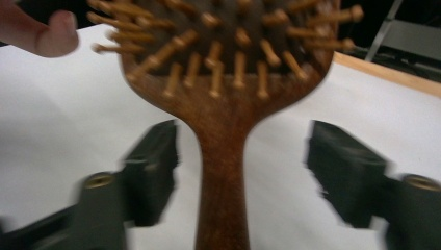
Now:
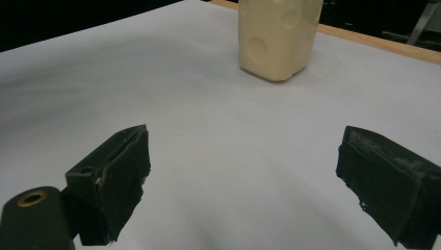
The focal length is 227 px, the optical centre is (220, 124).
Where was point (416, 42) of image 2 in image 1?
[375, 55]
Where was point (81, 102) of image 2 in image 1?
[44, 128]
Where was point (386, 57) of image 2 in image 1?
[364, 79]
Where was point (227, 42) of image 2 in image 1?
hidden
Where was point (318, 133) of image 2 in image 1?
hidden
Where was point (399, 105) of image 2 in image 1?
[383, 131]
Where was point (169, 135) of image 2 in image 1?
hidden
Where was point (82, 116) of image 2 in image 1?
[45, 146]
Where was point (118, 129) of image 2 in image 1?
[90, 163]
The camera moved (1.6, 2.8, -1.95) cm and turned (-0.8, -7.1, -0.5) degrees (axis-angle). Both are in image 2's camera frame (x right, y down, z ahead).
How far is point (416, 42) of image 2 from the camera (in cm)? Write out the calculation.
In image 1: (375, 55)
Lens distortion: small
With the camera's turn undone = (375, 55) rotated by (0.8, 7.1, 0.5) degrees = (422, 46)
Disparity in x = 422 - 416 = 6 px, too small to triangulate
Depth by eye ≈ 134.6 cm
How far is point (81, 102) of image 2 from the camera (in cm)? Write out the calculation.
In image 1: (44, 128)
Lens distortion: small
With the camera's turn undone = (44, 128) rotated by (0.8, 7.1, 0.5) degrees = (85, 123)
Disparity in y = 123 - 102 = 21 px
Pixels from centre = 123 - 124 = -1 px
Depth = (focal length × move down - pixels from centre × move ahead) / disparity = (227 × 2.8 - (-1) × (-1.95)) / 21 = (635.6 - 1.95) / 21 = 633.65 / 21 = 30.2 cm
